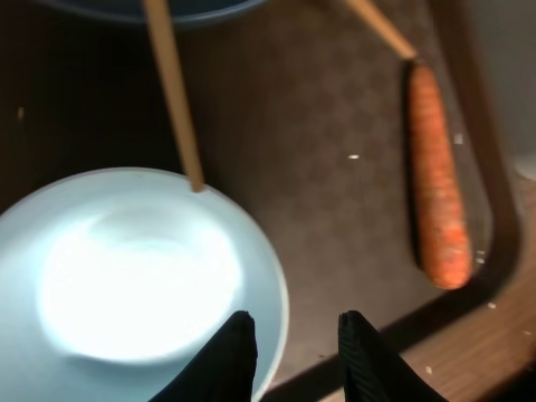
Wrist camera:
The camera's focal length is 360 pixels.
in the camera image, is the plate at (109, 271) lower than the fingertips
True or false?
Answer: False.
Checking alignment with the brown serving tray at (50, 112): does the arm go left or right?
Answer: Looks like left.
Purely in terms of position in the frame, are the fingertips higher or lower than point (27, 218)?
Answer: In the frame, the fingertips appear lower than point (27, 218).
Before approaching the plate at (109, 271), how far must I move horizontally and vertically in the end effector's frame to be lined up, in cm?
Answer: The in-plane displacement from the gripper axis to the plate at (109, 271) amounts to 8.8 cm to the left and 3.5 cm down.
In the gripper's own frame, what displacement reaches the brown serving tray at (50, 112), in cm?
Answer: It's 11.1 cm to the left, 3.6 cm up and 9.6 cm forward in the gripper's frame.
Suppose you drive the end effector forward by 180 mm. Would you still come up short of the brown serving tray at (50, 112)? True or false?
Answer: false
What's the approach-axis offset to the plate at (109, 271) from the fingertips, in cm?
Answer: The plate at (109, 271) is 7.1 cm ahead.
